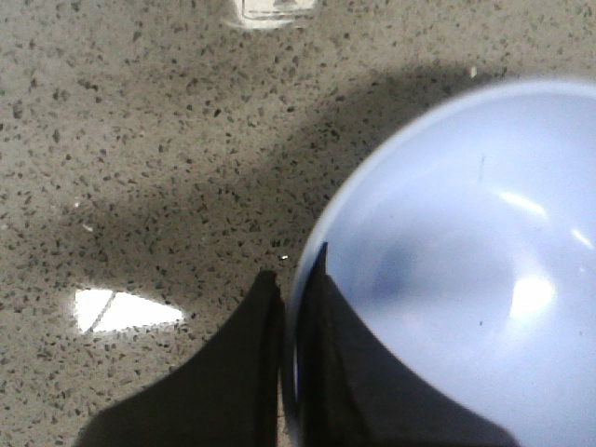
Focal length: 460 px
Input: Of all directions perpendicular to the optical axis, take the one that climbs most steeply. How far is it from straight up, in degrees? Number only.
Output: 81
